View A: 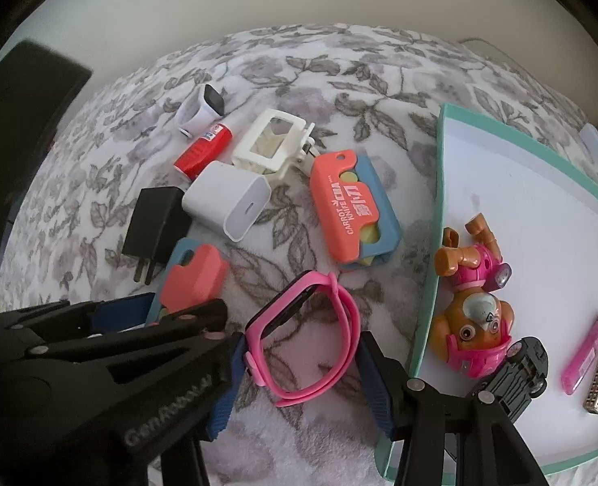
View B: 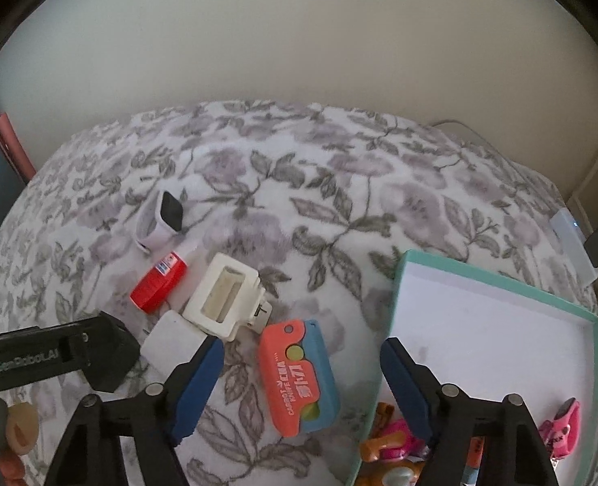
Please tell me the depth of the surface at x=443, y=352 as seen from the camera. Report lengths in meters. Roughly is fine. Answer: Around 0.15 meters
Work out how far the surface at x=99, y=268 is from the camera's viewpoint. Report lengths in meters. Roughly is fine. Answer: Around 0.20 meters
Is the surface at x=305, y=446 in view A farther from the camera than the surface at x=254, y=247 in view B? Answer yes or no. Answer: No
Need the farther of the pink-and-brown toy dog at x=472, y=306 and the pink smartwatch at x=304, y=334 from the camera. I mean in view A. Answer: The pink smartwatch
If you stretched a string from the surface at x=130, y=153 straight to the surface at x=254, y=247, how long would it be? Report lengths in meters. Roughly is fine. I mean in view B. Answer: Around 0.31 meters
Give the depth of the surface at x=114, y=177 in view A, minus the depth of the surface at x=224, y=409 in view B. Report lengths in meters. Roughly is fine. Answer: 0.09 meters
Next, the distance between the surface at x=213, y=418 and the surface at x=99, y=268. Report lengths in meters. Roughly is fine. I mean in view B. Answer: Around 0.19 meters
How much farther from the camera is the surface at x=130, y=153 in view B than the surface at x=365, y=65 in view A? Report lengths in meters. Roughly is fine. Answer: 0.11 meters
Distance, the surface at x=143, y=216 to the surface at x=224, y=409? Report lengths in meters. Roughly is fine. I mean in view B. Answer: Around 0.19 meters
